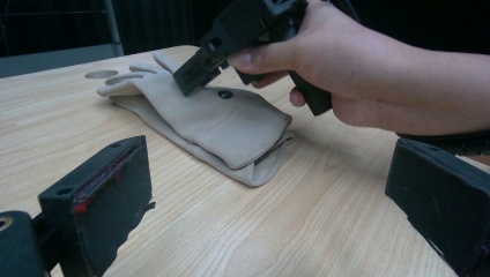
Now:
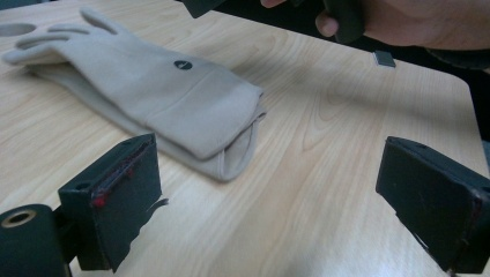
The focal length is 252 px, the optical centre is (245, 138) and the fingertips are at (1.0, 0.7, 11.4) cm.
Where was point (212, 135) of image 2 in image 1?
[243, 150]
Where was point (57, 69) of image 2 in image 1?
[131, 100]
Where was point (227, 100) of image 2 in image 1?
[258, 124]
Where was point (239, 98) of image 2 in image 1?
[269, 123]
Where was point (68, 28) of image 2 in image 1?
[144, 67]
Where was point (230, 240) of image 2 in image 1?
[253, 231]
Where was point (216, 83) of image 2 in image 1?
[251, 110]
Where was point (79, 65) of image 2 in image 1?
[148, 95]
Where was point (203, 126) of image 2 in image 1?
[238, 142]
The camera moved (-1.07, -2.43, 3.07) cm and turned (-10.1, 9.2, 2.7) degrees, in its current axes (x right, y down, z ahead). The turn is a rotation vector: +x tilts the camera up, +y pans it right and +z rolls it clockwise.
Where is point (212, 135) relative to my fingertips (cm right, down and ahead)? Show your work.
In image 1: (243, 150)
Lens distortion: small
Corrected for the turn = (243, 150) rotated by (10.1, -9.2, -2.7) degrees = (201, 106)
Disparity in y = 106 - 135 = -29 px
Pixels from centre = 106 - 138 = -32 px
Depth = (focal length × move down - pixels from centre × move ahead) / disparity = (252 × (-2.43) - (-32) × 3.07) / (-29) = (-612.36 - (-98.24)) / (-29) = -514.12 / (-29) = 17.7 cm
Right of the camera = (x - centre x) × depth / focal length = (212 - 245) × 17.7 / 252 = -2.3 cm
Down from the camera = (y - centre y) × depth / focal length = (135 - 138) × 17.7 / 252 = -0.2 cm
From the fingertips = (right, down, depth) - fingertips = (-2.3, -0.2, 17.7) - (1.0, 0.7, 11.4) = (-3.3, -0.9, 6.3) cm
Would the fingertips close on that exact spot? no
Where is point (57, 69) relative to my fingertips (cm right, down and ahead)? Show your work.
In image 1: (131, 100)
Lens distortion: small
Corrected for the turn = (131, 100) rotated by (10.1, -9.2, -2.7) degrees = (68, 54)
Disparity in y = 54 - 69 = -15 px
Pixels from centre = 54 - 138 = -84 px
Depth = (focal length × move down - pixels from centre × move ahead) / disparity = (252 × (-2.43) - (-84) × 3.07) / (-15) = (-612.36 - (-257.88)) / (-15) = -354.48 / (-15) = 23.6 cm
Right of the camera ≈ -17.8 cm
Down from the camera ≈ -6.6 cm
From the fingertips = (right, down, depth) - fingertips = (-17.8, -6.6, 23.6) - (1.0, 0.7, 11.4) = (-18.8, -7.3, 12.2) cm
Would the fingertips close on that exact spot? no
